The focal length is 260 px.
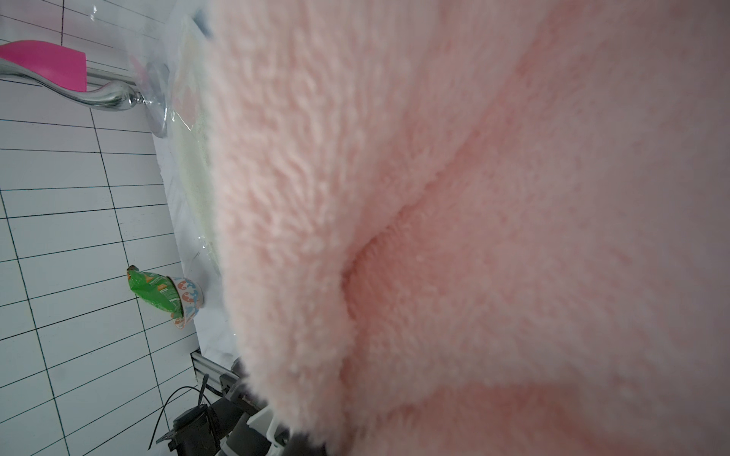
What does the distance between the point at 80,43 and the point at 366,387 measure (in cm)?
88.0

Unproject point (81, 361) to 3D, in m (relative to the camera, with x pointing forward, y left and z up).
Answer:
(0.568, 0.614, -0.278)

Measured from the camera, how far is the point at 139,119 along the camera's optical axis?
0.712 m

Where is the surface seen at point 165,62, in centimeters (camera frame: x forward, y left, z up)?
(55.3, 41.5, 33.5)

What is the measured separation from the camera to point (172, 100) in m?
0.543

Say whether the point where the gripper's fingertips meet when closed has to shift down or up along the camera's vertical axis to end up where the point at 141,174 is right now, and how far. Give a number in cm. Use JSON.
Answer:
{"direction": "up", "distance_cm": 18.6}

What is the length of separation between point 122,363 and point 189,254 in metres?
0.292

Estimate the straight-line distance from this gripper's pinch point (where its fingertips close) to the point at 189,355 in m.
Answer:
0.842

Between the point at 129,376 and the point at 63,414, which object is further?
the point at 129,376

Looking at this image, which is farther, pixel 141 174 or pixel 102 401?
pixel 141 174

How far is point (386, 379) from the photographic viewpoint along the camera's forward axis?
0.070 m

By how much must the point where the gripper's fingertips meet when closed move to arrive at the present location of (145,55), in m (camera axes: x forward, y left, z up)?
(0.495, 0.491, 0.424)

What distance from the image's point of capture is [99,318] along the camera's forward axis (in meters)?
0.601

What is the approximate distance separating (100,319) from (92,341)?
0.045 m

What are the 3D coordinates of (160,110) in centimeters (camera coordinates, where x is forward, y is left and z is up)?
(57.1, 44.1, 24.6)

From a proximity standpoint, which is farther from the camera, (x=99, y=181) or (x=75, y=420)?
(x=99, y=181)

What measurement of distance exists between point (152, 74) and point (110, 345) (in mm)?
598

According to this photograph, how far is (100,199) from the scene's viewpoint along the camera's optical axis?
63.3 centimetres

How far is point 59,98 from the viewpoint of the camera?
593 mm

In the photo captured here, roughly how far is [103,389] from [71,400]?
0.050 m

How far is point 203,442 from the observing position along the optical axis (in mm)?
434

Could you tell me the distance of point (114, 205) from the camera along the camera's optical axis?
651 mm

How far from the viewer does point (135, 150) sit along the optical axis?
0.699 metres

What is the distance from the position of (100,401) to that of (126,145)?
58.7 cm
